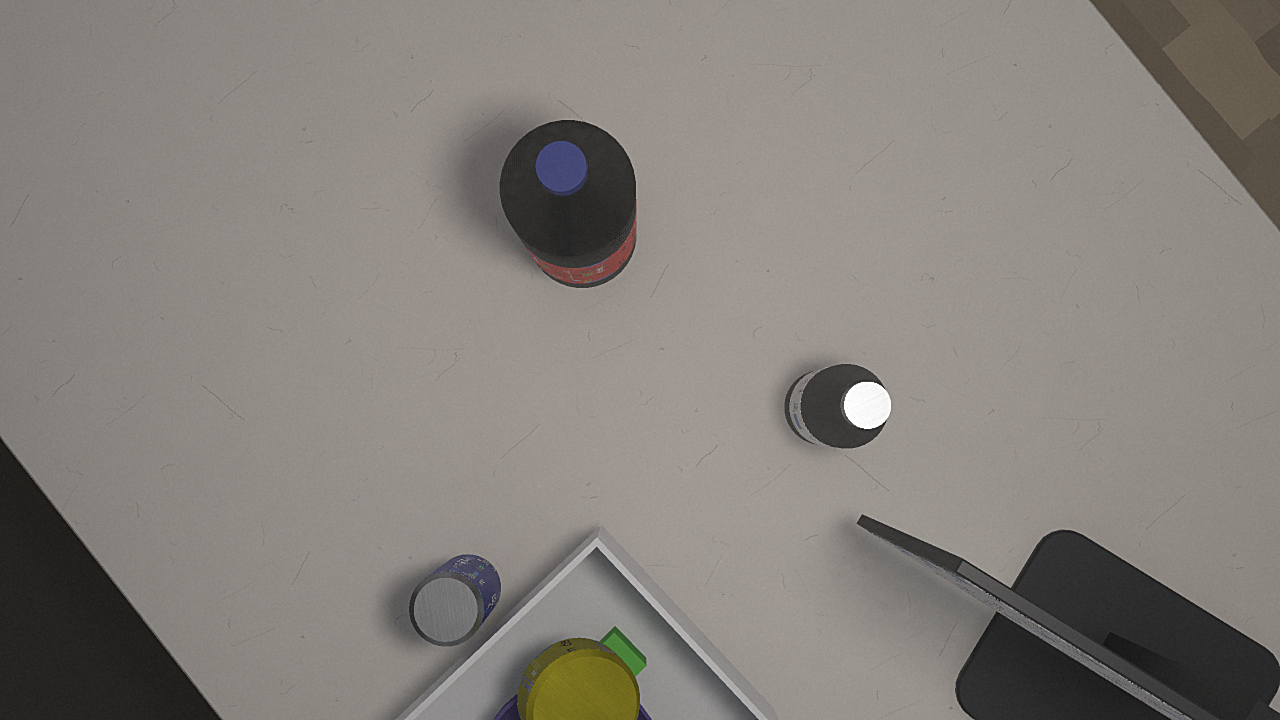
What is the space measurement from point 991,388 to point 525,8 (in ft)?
1.59

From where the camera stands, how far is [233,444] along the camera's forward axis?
1.14 meters

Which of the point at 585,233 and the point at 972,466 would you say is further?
the point at 972,466

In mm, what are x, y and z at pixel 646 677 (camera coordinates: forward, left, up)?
(1132, -5, -252)

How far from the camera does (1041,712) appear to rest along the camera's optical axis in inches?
44.27

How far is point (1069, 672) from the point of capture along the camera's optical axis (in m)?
1.13

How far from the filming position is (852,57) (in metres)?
1.16

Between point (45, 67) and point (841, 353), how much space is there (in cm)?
68.4

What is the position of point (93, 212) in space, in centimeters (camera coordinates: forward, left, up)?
(115.0, 44.1, 11.9)

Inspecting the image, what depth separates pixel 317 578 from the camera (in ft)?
3.73

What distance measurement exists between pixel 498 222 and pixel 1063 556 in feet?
1.72

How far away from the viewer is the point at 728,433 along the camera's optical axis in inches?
45.00

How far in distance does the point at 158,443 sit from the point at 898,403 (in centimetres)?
59.5

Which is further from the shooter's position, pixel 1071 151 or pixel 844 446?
pixel 1071 151

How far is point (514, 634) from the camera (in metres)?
1.13

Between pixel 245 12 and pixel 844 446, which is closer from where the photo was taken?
pixel 844 446

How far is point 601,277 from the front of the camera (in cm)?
109.4
